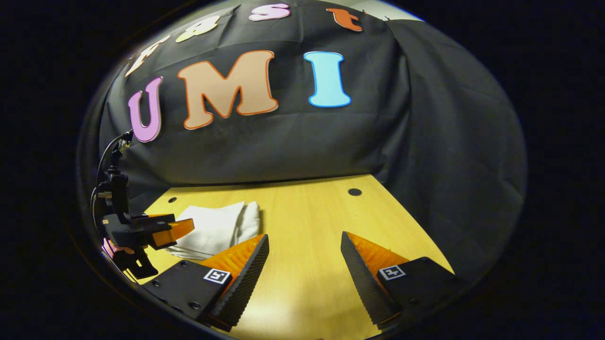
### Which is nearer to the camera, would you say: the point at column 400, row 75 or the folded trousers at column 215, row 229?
Pretty sure it's the folded trousers at column 215, row 229.

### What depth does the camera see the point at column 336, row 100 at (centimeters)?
Maybe 49.9 cm.

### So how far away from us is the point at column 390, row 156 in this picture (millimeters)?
I'd say 647 mm.

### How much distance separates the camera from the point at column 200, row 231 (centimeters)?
Estimated at 33.5 cm.

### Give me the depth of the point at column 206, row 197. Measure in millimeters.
I'd estimate 579 mm.

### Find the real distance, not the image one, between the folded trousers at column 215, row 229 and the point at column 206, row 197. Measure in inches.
Just about 11.6 in.

